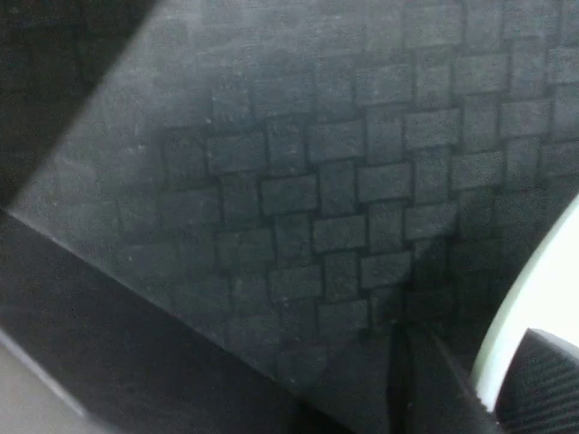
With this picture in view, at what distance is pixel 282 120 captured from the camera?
0.350 ft

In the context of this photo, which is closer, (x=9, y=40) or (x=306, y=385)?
(x=9, y=40)

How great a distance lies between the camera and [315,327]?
122mm

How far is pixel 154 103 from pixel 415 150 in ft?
0.17

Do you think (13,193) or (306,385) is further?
(306,385)

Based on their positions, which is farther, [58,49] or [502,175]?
[502,175]

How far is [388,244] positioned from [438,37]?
0.141 ft

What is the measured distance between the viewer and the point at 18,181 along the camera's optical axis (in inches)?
3.97

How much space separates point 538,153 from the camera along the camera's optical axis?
0.12 m

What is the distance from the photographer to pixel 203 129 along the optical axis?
10.4 centimetres

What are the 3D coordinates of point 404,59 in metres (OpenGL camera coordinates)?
(0.022, 0.030, -0.107)

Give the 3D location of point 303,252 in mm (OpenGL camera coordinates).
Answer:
(3, -8, -116)

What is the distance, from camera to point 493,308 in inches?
5.09

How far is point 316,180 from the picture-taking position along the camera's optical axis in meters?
0.11

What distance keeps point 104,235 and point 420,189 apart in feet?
0.22

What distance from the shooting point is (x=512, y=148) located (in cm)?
11.8

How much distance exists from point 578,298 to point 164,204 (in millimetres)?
91

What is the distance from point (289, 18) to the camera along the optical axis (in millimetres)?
101

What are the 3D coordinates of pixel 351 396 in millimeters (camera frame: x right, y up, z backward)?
(15, -43, -129)

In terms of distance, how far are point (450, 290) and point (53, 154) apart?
0.292 feet
